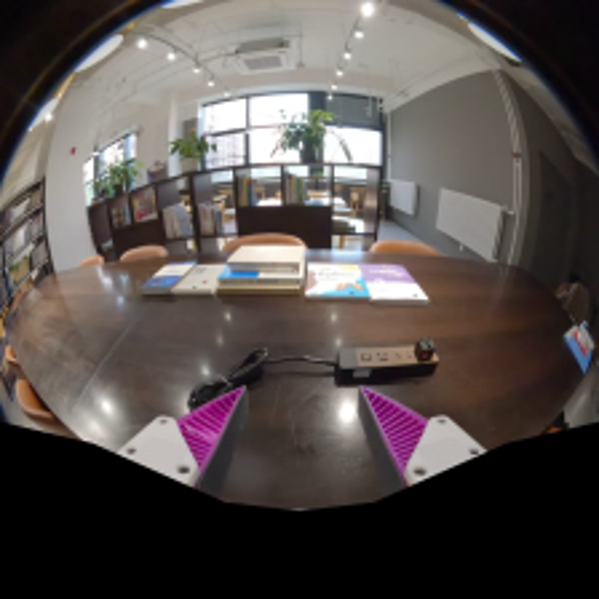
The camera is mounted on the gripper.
Question: Quick one: the surface at <164, 172> or the surface at <167, 183>, which is farther out from the camera?
Answer: the surface at <164, 172>

Question: What depth would a depth sensor at the camera report for the surface at <175, 204>? Round it.
Answer: 7 ft

Question: How much extra distance from the camera does the surface at <228, 247> have compared with the surface at <356, 447>? Round it.
Answer: 3 ft

Question: Depth to the surface at <113, 228>, please. Round it.
Answer: 6 ft

